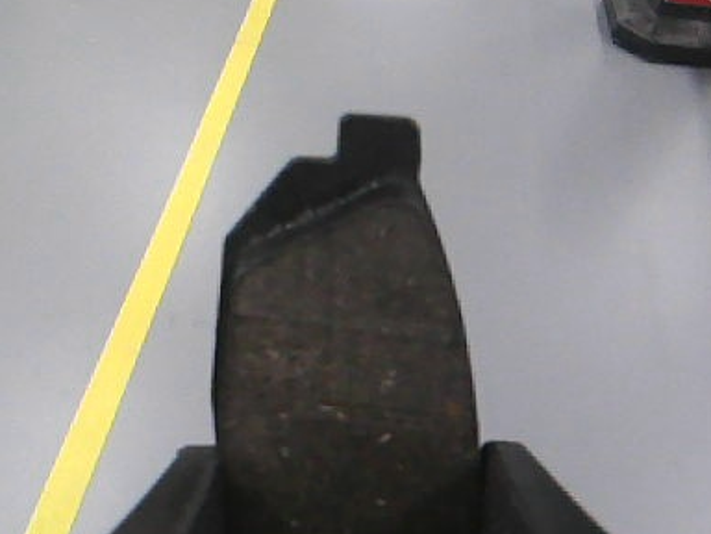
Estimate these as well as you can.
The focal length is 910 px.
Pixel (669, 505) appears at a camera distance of one hundred twenty-five centimetres.
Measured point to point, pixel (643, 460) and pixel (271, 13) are one hundred thirty-nine centimetres apart.
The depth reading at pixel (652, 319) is one hundred fifty-one centimetres.
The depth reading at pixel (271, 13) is two hundred nineteen centimetres.
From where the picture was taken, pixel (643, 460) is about one hundred thirty centimetres away.
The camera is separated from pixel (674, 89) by two hundred three centimetres.
